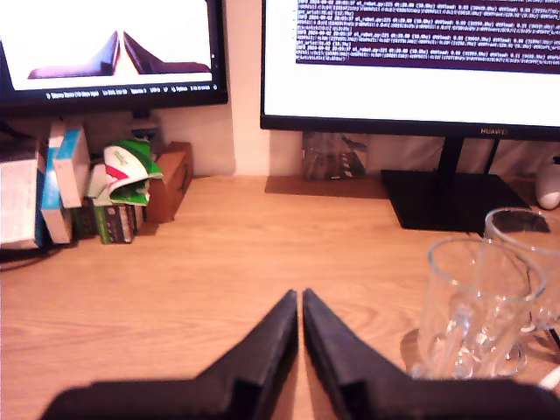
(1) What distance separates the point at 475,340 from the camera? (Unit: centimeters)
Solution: Somewhere near 21.7 cm.
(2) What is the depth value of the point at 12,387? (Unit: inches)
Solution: I'd say 10.6 in.
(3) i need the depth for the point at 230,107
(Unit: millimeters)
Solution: Looks like 571 mm.
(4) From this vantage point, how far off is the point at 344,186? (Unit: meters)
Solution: It's about 0.596 m away.
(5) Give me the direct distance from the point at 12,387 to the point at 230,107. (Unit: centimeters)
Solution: Just about 42.1 cm.
